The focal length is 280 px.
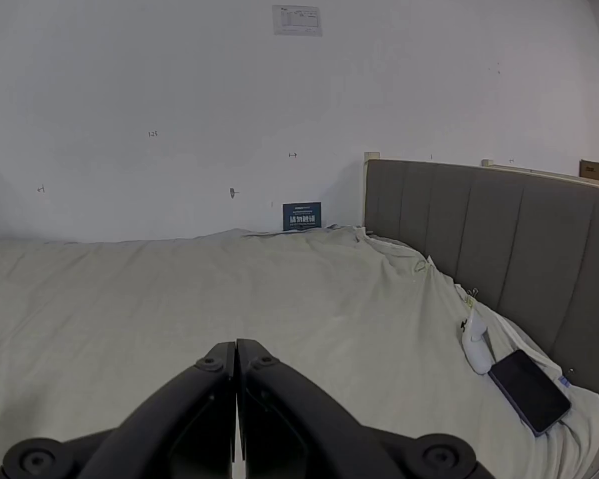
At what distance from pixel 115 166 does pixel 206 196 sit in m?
0.443

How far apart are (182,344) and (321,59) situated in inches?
48.37

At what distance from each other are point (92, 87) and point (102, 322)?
3.573 feet

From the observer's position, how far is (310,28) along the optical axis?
105.6 centimetres

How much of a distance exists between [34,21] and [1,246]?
3.947ft

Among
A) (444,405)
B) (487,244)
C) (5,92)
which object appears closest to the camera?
(444,405)

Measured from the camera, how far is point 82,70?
2.841 ft

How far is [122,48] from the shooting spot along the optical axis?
0.890 meters

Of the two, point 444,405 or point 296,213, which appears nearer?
point 444,405

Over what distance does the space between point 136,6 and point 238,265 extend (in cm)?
125.1

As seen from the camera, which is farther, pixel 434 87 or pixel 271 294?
pixel 434 87

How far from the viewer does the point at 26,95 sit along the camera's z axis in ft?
2.643

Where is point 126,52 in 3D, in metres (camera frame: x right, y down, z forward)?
(-0.728, -0.835, 0.901)

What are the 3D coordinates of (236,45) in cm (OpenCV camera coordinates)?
(-23.6, -83.5, 101.3)

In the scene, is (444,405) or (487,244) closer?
(444,405)

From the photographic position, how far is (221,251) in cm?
93.5

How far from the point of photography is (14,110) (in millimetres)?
803

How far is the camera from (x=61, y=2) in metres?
0.701

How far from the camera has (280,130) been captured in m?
1.163

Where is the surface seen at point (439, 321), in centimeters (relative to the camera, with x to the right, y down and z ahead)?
(29.0, 16.6, 53.1)

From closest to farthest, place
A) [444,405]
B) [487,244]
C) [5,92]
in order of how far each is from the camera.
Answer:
1. [444,405]
2. [487,244]
3. [5,92]

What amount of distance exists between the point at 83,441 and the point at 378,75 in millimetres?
1473

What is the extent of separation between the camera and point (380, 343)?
0.486 meters
